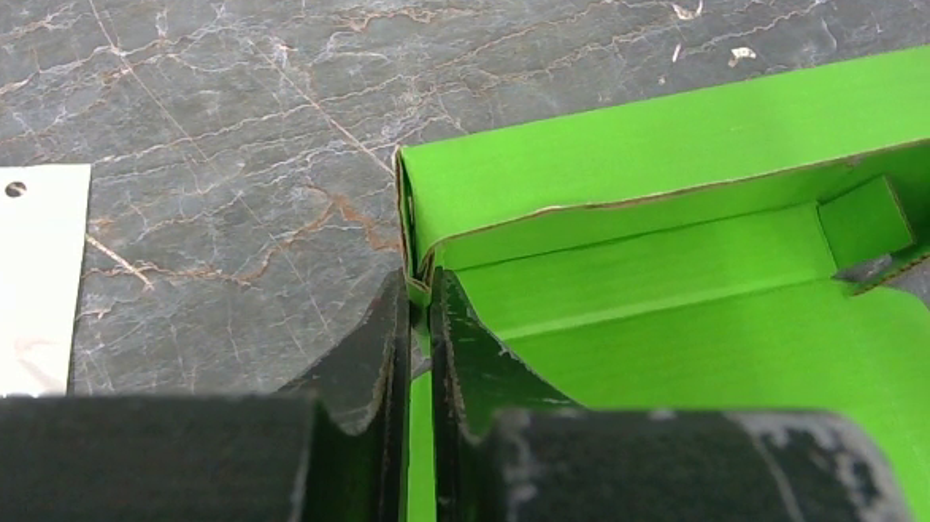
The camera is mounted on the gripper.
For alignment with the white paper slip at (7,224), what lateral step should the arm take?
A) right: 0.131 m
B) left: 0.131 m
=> B) left: 0.131 m
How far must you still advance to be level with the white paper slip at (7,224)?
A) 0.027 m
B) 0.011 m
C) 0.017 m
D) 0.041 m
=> D) 0.041 m
